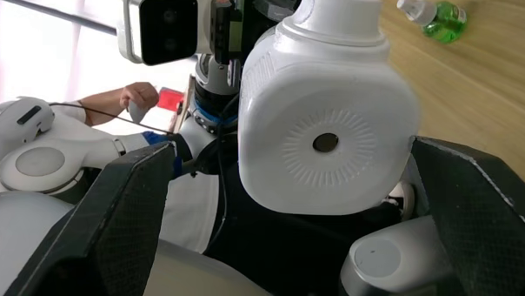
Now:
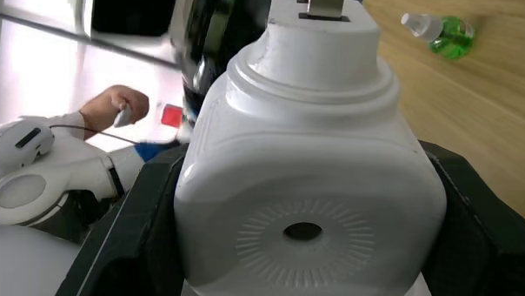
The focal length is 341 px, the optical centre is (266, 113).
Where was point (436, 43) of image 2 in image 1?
[430, 27]
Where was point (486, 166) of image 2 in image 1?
[471, 144]
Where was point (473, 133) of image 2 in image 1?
[461, 113]
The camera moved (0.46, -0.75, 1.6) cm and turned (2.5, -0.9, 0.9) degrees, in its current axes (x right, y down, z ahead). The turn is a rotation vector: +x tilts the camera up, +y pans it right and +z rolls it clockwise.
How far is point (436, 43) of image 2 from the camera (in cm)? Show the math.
Match in image 1: (430, 27)
Lens distortion: small
Corrected for the turn = (430, 27) rotated by (-2.5, 0.9, -0.9) degrees = (434, 39)
Disparity in y = 39 - 43 = -4 px, too small to triangulate
Estimated depth ≈ 37.8 cm
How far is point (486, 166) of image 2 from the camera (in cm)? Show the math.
Match in image 1: (471, 144)
Lens distortion: small
Corrected for the turn = (471, 144) rotated by (-2.5, 0.9, -0.9) degrees = (480, 156)
Disparity in y = 156 - 166 = -10 px
Pixels from centre = 156 - 113 = 43 px
Depth = (focal length · move down - pixels from centre · move ahead) / disparity = (341 · (-0.75) - 43 · 1.6) / (-10) = (-255.75 - 68.8) / (-10) = -324.55 / (-10) = 32.5 cm
